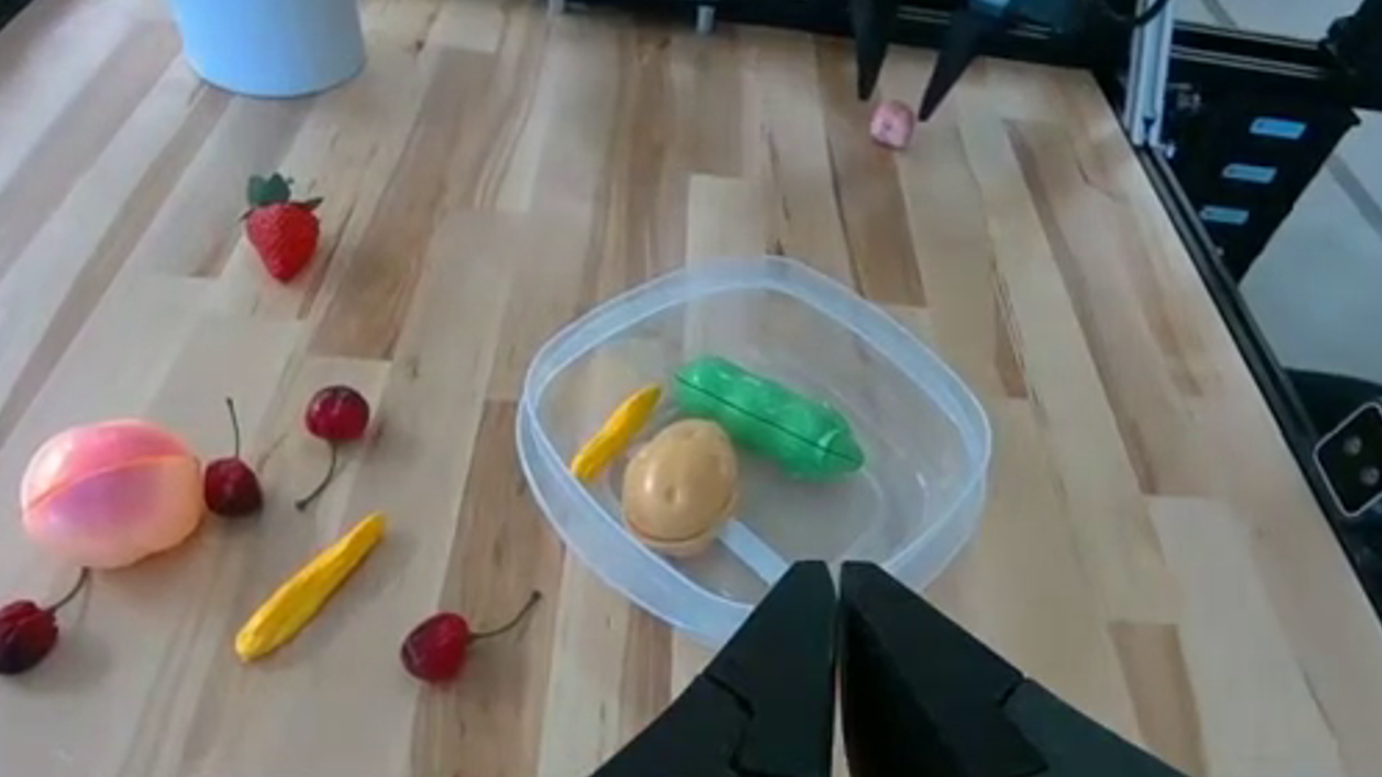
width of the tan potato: 0.046 metres
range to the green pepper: 0.388 metres
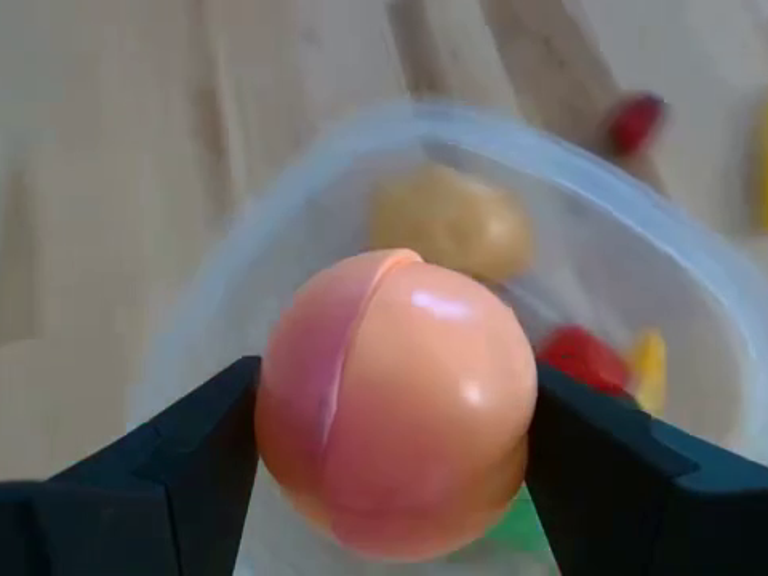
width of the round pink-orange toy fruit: 0.048 metres
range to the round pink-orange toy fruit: 0.079 metres
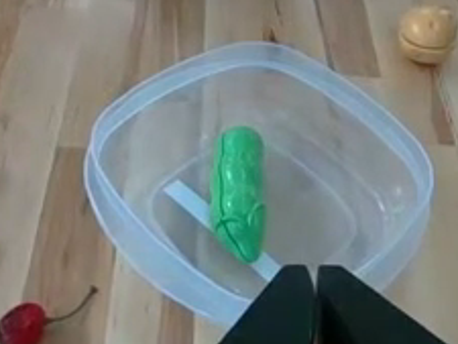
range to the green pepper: 0.370 metres
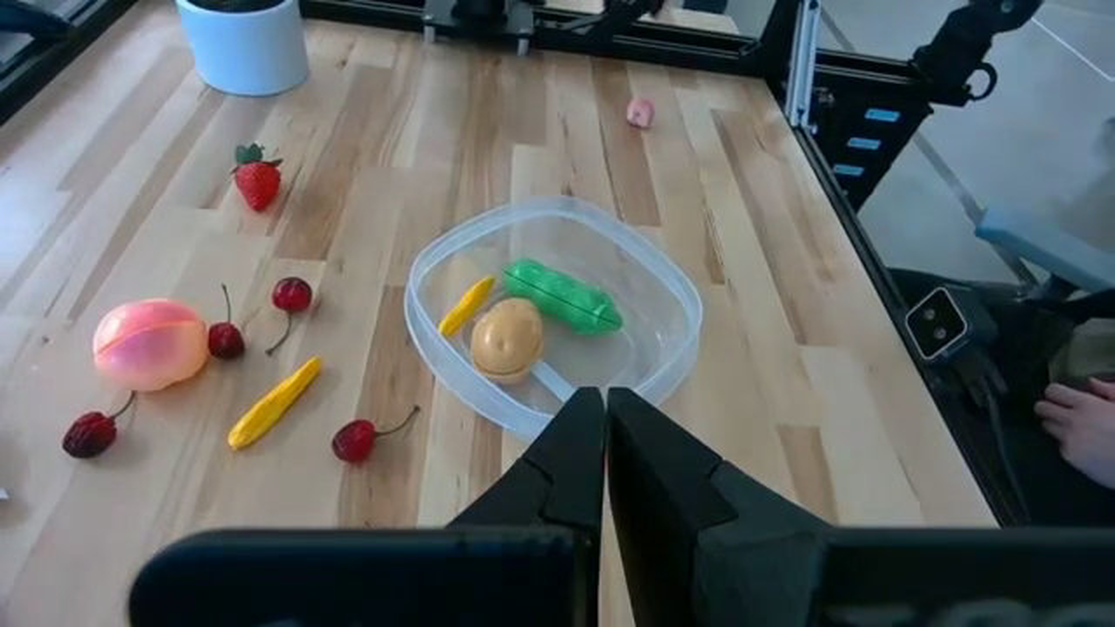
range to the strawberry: 0.422 metres
